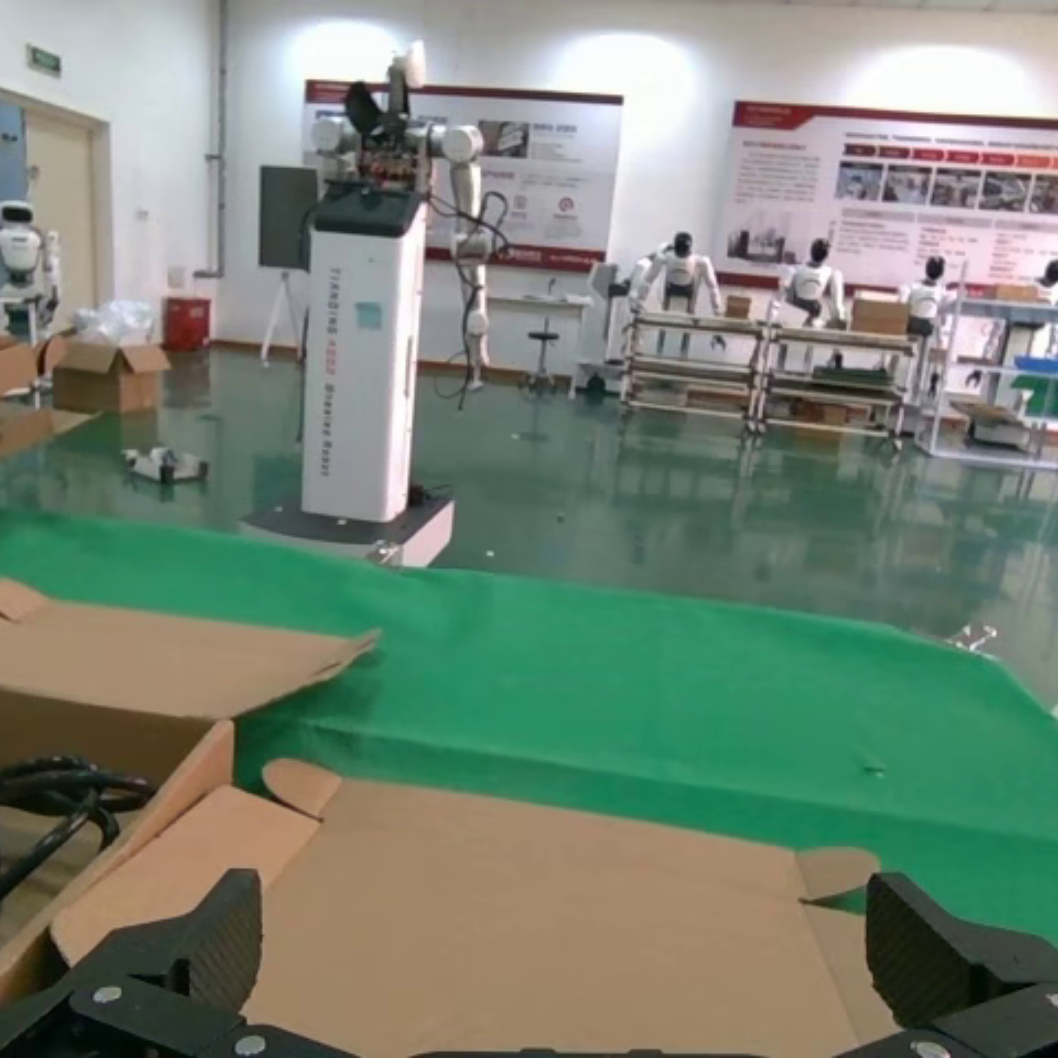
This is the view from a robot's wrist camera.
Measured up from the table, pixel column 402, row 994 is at 28 mm.
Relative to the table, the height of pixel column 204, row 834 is 35 mm.
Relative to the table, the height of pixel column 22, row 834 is 0 mm.
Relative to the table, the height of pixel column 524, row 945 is 16 mm.
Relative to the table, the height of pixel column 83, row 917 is 51 mm.
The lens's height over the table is 271 mm.
